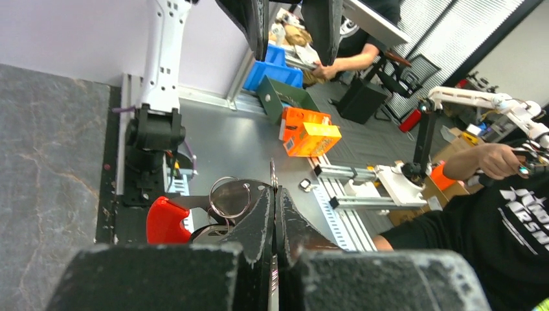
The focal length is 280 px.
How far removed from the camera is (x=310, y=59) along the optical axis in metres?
1.39

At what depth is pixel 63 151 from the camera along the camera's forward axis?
49.8 centimetres

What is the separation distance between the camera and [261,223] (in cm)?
9.2

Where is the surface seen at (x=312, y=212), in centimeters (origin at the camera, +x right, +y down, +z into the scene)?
(8.3, 14.0, 70.1)

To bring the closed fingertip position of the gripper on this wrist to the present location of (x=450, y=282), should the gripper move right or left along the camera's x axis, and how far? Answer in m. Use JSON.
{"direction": "right", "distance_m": 0.021}

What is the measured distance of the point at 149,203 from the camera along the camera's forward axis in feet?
1.65

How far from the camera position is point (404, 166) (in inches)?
34.56

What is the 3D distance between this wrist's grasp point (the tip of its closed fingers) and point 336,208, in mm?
619

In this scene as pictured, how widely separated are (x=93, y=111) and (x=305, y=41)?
1.10m

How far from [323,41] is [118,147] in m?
0.54

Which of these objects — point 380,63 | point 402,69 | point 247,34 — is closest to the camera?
point 247,34

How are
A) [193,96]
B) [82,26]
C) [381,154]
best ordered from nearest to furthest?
[82,26]
[193,96]
[381,154]

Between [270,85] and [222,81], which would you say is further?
[270,85]

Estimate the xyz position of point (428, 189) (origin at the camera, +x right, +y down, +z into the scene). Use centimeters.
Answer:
(107.7, 24.1, 200.7)

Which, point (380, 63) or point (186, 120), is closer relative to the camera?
point (186, 120)

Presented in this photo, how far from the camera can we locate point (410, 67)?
3771mm

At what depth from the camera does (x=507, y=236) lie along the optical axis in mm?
743

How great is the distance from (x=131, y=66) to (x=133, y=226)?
43.8 centimetres

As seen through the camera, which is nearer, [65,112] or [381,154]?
[65,112]

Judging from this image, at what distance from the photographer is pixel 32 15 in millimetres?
562

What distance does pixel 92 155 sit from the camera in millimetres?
521

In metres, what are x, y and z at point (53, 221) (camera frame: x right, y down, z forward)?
(-0.338, 0.099, 0.415)

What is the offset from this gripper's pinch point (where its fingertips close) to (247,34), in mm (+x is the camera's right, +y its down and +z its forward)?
(-15, -86, 3)

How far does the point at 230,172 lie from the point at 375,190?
49.7 centimetres

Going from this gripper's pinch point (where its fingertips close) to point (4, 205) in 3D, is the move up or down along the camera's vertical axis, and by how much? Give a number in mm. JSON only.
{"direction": "down", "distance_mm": 52}

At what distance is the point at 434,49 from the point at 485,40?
0.60 meters

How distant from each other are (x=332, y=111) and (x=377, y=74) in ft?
3.32
